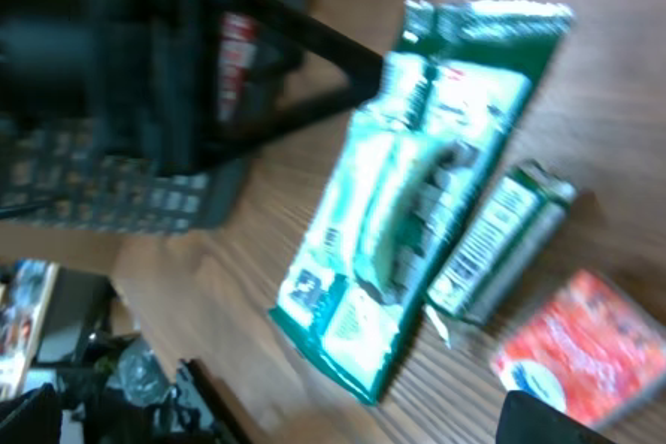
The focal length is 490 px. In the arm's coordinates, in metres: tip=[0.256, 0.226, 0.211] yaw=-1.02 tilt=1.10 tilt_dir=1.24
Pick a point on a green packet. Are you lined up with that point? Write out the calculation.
Green packet: at (427, 132)
Where the gripper would land if lowered vertically: (640, 405)
Offset right in the picture ≈ -0.096 m
Offset up in the picture ≈ 0.187 m
Picture right, in the arm's axes = (cos(yaw), sin(yaw)) = (cos(-1.02), sin(-1.02)) = (0.523, -0.852)
Picture up, in the arm's axes = (-sin(yaw), cos(yaw)) = (0.852, 0.523)
Move = offset right × picture right + offset up × picture up = -0.096 × (0.523, -0.852) + 0.187 × (0.852, 0.523) = (0.109, 0.180) m
Target = tip + move = (0.256, 0.226) + (0.109, 0.180) = (0.365, 0.406) m
Length of the move = √(0.109² + 0.180²) = 0.210 m
Lined up (within 0.02 m)? 0.210 ≥ 0.02, so no
